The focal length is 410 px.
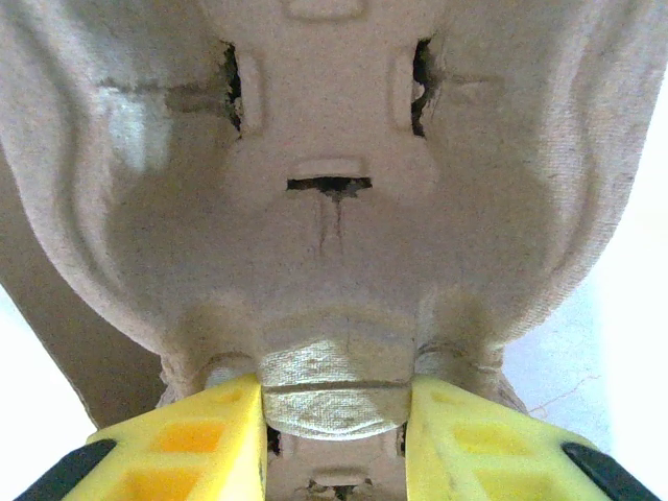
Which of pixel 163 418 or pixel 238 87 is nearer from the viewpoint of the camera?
pixel 163 418

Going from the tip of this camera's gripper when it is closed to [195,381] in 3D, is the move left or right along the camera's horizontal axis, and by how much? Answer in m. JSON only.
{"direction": "left", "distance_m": 0.031}

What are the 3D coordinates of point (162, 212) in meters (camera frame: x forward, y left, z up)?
(0.084, 0.035, 0.008)

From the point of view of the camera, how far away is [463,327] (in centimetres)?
8.7

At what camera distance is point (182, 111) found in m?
0.082

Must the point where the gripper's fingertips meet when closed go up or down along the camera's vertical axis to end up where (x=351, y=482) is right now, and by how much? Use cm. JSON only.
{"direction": "down", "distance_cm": 4.9}

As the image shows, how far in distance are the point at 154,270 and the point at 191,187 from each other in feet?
0.070

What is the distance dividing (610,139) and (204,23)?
8.5 centimetres

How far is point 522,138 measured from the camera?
0.073 m

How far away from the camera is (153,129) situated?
0.074 meters

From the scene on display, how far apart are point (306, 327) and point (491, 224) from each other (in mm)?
43

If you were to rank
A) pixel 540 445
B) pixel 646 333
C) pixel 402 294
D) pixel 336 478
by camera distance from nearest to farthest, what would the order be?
1. pixel 540 445
2. pixel 402 294
3. pixel 336 478
4. pixel 646 333

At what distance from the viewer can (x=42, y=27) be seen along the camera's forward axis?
6.1 cm

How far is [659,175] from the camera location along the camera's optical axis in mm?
148

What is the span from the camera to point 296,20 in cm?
9.5

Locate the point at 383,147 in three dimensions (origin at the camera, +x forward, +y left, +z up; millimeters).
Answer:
(106, -13, 27)

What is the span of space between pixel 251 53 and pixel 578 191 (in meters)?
0.077

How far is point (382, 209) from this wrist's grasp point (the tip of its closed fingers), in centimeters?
4.7

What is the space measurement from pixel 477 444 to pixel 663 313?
0.484 feet

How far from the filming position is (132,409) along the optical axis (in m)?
0.131

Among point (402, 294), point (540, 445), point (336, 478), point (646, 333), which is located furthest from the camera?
point (646, 333)

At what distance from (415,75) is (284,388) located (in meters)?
0.079

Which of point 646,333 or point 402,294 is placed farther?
point 646,333

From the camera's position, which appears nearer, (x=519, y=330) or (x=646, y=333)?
(x=519, y=330)

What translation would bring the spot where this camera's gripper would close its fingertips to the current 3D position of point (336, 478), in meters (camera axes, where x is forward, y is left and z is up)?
(0.051, 0.000, -0.048)

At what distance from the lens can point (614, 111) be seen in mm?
65

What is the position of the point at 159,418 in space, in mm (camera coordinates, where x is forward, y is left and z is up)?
(71, 30, -29)
